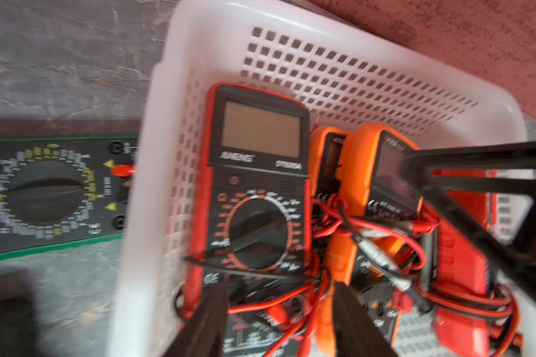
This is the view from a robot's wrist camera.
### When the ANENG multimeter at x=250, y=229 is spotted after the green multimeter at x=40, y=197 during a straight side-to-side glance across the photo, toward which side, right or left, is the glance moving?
right

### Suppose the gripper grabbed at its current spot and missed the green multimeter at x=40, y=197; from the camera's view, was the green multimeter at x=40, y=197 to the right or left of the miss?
left

